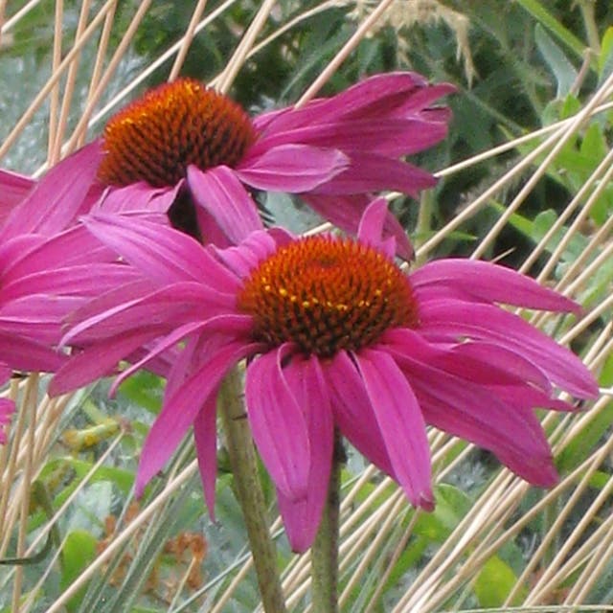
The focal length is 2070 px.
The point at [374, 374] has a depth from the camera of thirty-five centimetres.
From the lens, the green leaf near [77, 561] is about sixty centimetres away.
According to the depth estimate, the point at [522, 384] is thirty-five centimetres from the camera.
